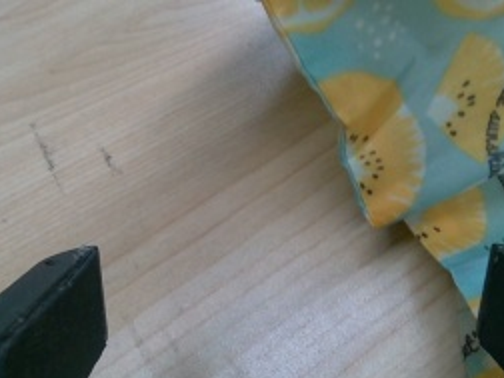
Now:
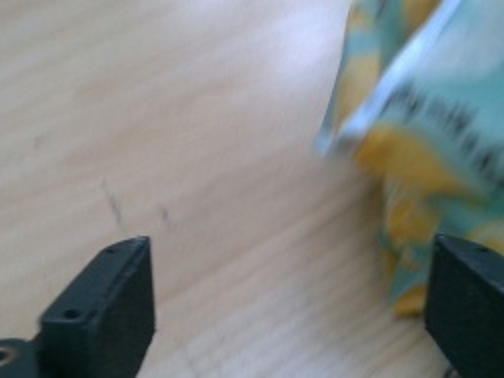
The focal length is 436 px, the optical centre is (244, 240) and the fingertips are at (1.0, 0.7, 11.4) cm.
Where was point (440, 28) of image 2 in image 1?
out of view
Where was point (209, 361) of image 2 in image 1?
[162, 339]
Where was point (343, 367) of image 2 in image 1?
[335, 340]
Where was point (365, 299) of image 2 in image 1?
[362, 251]
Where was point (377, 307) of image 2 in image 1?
[378, 260]
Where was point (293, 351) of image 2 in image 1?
[270, 322]
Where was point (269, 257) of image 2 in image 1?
[239, 203]
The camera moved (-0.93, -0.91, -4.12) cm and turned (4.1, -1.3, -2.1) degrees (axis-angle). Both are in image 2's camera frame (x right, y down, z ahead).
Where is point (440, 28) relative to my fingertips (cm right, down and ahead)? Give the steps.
In image 1: out of view, so can't triangulate
Estimated depth ≈ 12.2 cm
Right of the camera = (x − centre x) × depth ÷ focal length = (440 − 244) × 12.2 ÷ 436 = 5.5 cm
Down from the camera = (y − centre y) × depth ÷ focal length = (28 − 240) × 12.2 ÷ 436 = -5.9 cm
Offset = (right, down, depth) − fingertips = (5.5, -5.9, 12.2) − (1.0, 0.7, 11.4) = (4.5, -6.6, 0.8) cm
Between the fingers? no
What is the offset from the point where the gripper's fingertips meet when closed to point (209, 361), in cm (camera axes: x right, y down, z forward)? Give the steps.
In image 1: (162, 339)
Lens distortion: small
With the camera's turn undone = (162, 339) rotated by (-4.1, 1.3, 2.1) degrees = (167, 369)
Parallax in x = 167 − 209 = -42 px
Pixels from centre = 167 − 244 = -77 px
Depth = (focal length × move right − pixels from centre × move ahead) ÷ parallax = (436 × (-0.93) − (-77) × (-4.12)) ÷ (-42) = (-405.48 − 317.24) ÷ (-42) = -722.72 ÷ (-42) = 17.2 cm
Right of the camera = (x − centre x) × depth ÷ focal length = (209 − 244) × 17.2 ÷ 436 = -1.4 cm
Down from the camera = (y − centre y) × depth ÷ focal length = (361 − 240) × 17.2 ÷ 436 = 4.8 cm
Offset = (right, down, depth) − fingertips = (-1.4, 4.8, 17.2) − (1.0, 0.7, 11.4) = (-2.4, 4.1, 5.8) cm
Between the fingers? no
